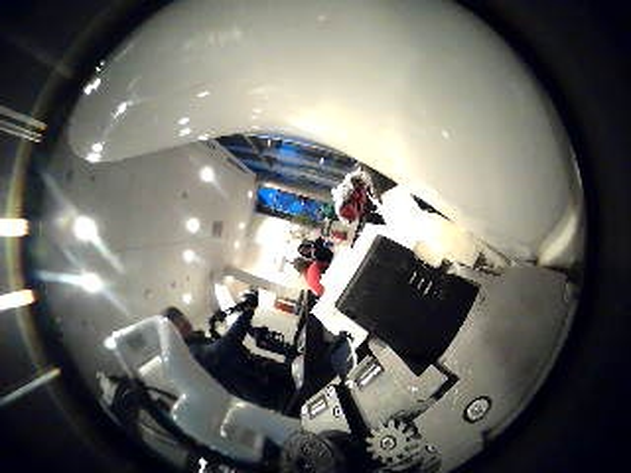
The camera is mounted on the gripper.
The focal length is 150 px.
| sensor-to-point (x=225, y=170) distance (meters) | 3.98 |
| greater camera distance (point (x=237, y=172), point (x=198, y=302)) | point (x=237, y=172) |
| nearest pick (point (x=235, y=337), point (x=300, y=367)) | point (x=300, y=367) |
| point (x=221, y=241) rearward offset from point (x=204, y=203) (meters) | 1.04 |
| distance point (x=221, y=241) to point (x=300, y=367) (meters) | 4.98 |
